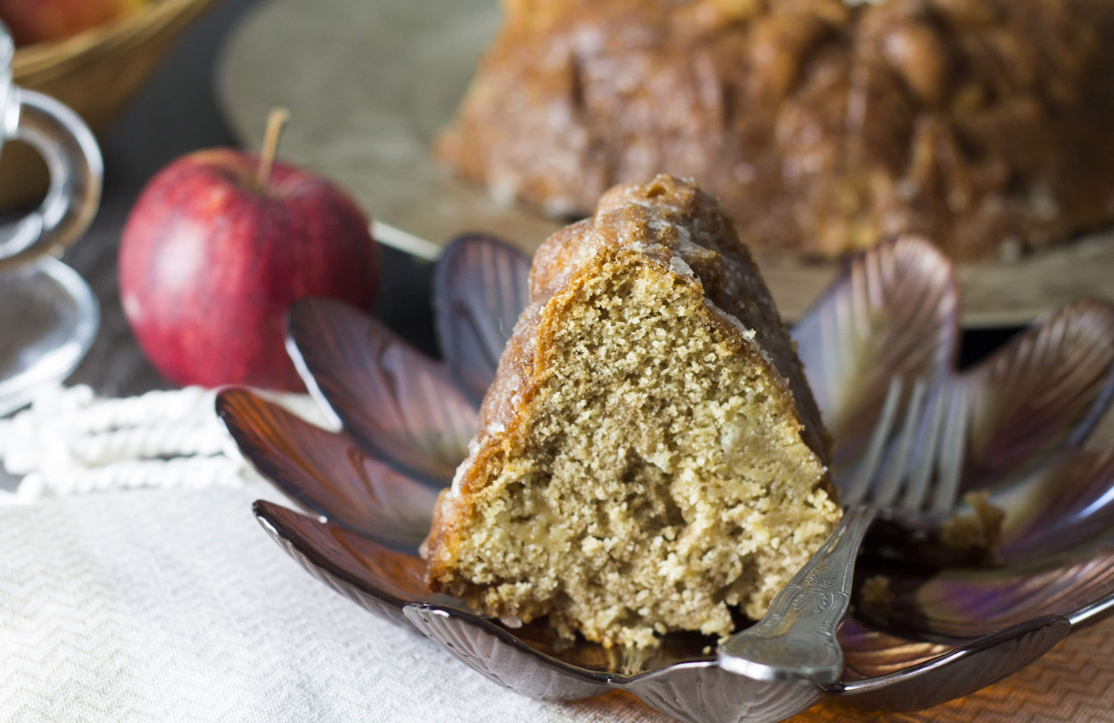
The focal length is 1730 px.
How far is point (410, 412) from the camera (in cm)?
42.3
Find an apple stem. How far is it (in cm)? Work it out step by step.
Pixel: (271, 146)
Edge pixels: (260, 189), (280, 108)
Apparent size = sqrt((280 - 260)^2 + (189 - 108)^2) = 83 px
Physical size: about 2.5 cm
Depth = focal length * physical size / apparent size = 1730 * 2.5 / 83 = 52.1 cm
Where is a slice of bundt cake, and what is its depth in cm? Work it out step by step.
Pixel: (638, 437)
Edge pixels: (588, 637), (702, 193)
Apparent size = sqrt((702 - 588)^2 + (637 - 193)^2) = 458 px
Physical size: about 9.4 cm
Depth = focal length * physical size / apparent size = 1730 * 9.4 / 458 = 35.5 cm
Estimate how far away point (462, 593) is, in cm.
36.3
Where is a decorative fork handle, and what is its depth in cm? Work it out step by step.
Pixel: (803, 614)
Edge pixels: (761, 679), (875, 507)
Apparent size = sqrt((875 - 761)^2 + (679 - 507)^2) = 206 px
Physical size: about 3.8 cm
Depth = focal length * physical size / apparent size = 1730 * 3.8 / 206 = 31.9 cm
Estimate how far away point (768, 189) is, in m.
0.567
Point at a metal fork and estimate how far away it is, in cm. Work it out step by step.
Pixel: (835, 560)
Edge pixels: (761, 679), (961, 384)
Apparent size = sqrt((961 - 761)^2 + (679 - 384)^2) = 356 px
Physical size: about 7.4 cm
Depth = focal length * physical size / apparent size = 1730 * 7.4 / 356 = 36.0 cm
